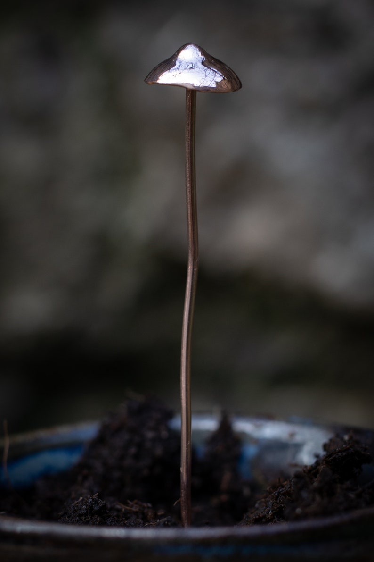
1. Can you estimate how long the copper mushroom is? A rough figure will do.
108 millimetres
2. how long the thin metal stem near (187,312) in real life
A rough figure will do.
104 millimetres
